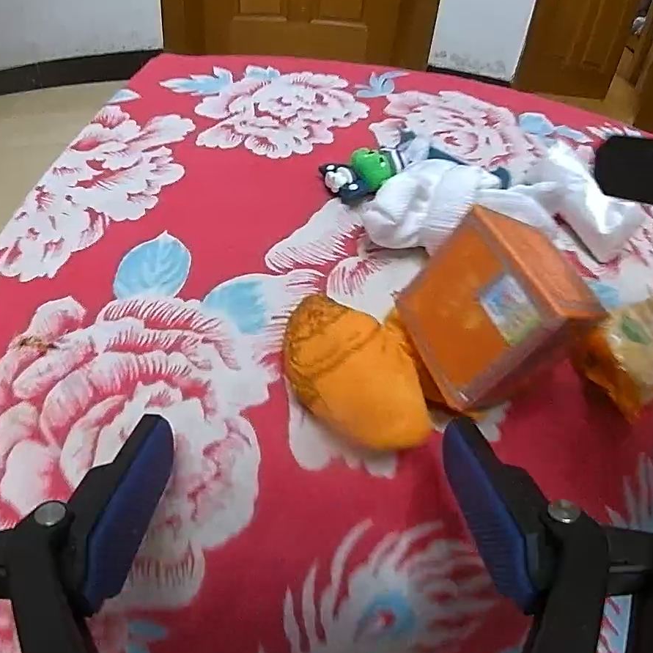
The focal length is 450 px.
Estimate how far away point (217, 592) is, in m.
0.103
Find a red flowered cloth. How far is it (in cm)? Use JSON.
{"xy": [187, 230], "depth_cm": 19.3}
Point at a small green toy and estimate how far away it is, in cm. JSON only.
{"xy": [370, 164], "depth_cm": 20.7}
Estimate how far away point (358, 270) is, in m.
0.184
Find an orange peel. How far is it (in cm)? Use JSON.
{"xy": [355, 377], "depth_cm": 12.6}
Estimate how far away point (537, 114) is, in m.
0.315
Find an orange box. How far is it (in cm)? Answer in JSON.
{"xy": [495, 318], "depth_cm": 11.6}
